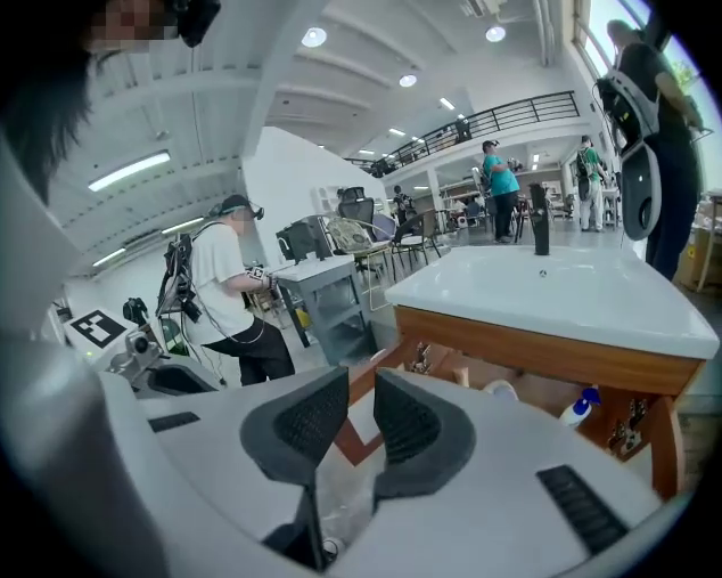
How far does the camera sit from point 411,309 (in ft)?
1.13

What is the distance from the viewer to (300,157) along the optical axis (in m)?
3.17

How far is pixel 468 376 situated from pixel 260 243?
10.251 ft

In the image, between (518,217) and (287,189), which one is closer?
(518,217)

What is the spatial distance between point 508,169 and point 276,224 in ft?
12.76

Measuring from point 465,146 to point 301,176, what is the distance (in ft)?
16.26

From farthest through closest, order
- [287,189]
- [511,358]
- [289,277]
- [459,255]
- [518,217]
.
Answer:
1. [287,189]
2. [518,217]
3. [289,277]
4. [459,255]
5. [511,358]

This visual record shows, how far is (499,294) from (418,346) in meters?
0.23

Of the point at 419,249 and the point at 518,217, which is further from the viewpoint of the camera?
the point at 518,217

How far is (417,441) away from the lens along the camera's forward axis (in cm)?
6.5

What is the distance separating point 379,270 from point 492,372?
203.3cm

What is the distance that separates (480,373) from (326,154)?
5.19m

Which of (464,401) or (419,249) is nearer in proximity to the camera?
(464,401)

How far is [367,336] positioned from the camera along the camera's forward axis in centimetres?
124.6

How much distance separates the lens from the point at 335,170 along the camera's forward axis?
399.3 centimetres

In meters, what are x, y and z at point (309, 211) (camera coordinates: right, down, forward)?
(-1.121, -1.666, 3.445)

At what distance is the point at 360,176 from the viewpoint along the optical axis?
4669mm

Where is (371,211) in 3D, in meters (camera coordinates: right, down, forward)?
(0.138, -0.995, 2.094)

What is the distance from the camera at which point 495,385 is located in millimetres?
345

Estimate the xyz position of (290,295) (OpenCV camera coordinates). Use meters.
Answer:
(-0.636, 0.064, 1.506)

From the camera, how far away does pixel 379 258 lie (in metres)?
2.43

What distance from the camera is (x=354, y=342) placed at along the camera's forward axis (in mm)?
1217

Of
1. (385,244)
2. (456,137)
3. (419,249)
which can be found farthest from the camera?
(456,137)
